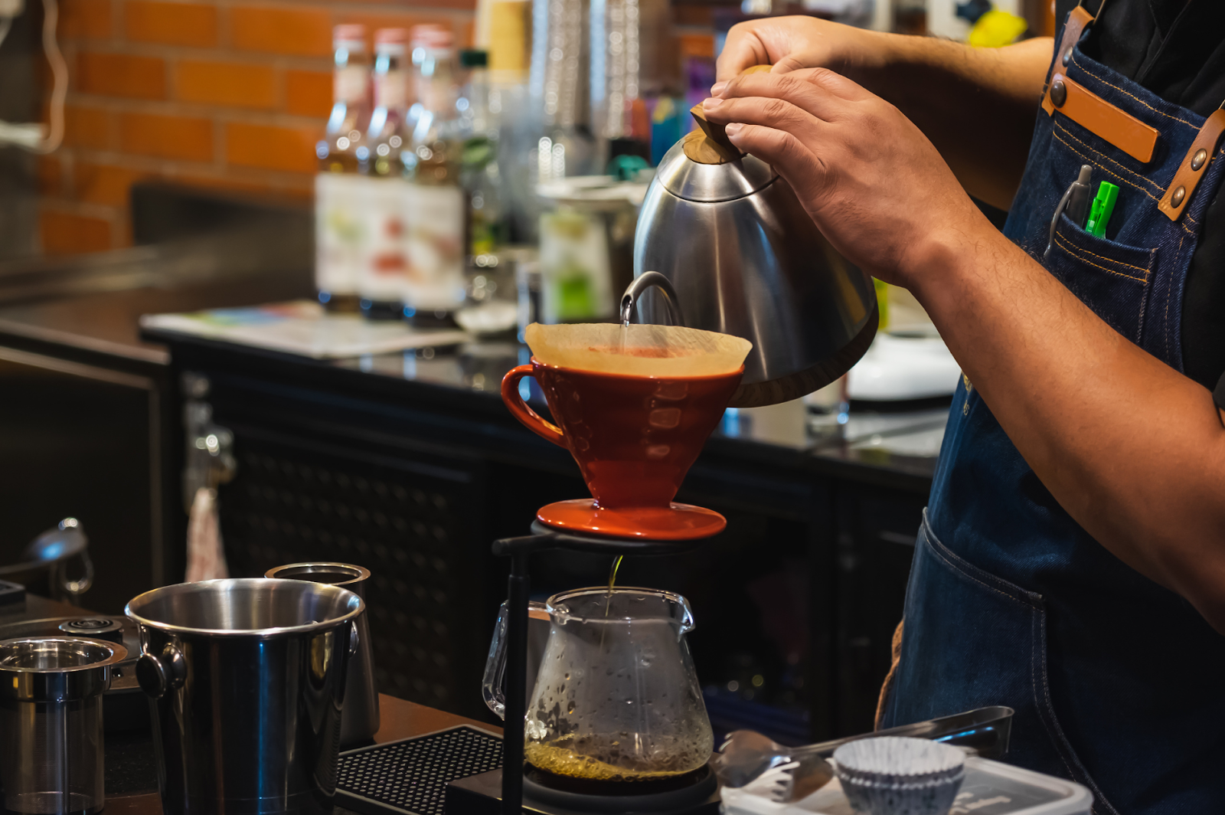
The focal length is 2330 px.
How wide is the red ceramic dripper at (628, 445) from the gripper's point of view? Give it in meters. Around 0.10 m across.
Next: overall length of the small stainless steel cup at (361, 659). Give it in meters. Maybe 0.11 m.
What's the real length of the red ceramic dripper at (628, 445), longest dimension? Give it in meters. My estimate is 0.14 m.
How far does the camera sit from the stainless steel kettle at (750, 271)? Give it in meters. Looks like 1.43 m.
